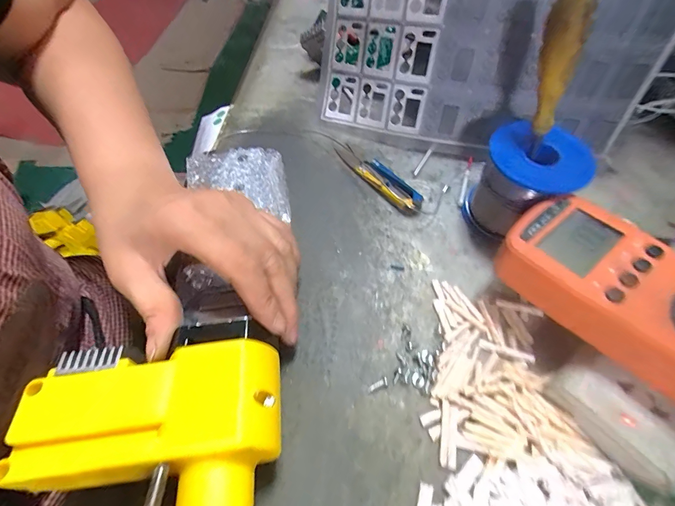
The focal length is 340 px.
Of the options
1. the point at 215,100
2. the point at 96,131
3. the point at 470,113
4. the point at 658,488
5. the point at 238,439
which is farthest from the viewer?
the point at 215,100

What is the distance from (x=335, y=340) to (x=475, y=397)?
9.0 cm

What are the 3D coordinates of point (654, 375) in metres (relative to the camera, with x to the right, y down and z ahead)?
(0.158, 0.061, 0.169)

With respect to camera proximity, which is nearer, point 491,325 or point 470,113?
point 491,325

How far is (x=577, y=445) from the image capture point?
0.18m

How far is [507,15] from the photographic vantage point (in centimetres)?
22.5

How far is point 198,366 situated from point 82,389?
0.06 m

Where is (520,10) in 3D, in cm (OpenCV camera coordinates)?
(12.8, -16.8, 23.6)

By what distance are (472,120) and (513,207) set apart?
0.333 feet

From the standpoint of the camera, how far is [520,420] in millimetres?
191

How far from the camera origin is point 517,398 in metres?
0.20

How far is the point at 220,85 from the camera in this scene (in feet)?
6.47

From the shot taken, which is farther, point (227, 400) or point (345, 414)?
point (345, 414)

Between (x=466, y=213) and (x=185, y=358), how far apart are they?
227 mm

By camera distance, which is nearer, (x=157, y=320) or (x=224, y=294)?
(x=157, y=320)

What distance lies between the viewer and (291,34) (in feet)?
1.40

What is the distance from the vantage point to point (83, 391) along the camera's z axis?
6.35 inches

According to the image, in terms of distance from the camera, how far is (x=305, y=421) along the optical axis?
0.641ft

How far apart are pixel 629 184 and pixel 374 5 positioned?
0.26 metres

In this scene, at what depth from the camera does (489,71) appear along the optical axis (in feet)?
0.87

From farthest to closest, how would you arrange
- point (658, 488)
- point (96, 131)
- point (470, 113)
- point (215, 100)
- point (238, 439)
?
point (215, 100) → point (470, 113) → point (96, 131) → point (658, 488) → point (238, 439)

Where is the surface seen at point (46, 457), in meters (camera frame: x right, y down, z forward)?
(-0.125, 0.088, 0.146)

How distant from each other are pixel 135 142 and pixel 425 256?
0.22 metres
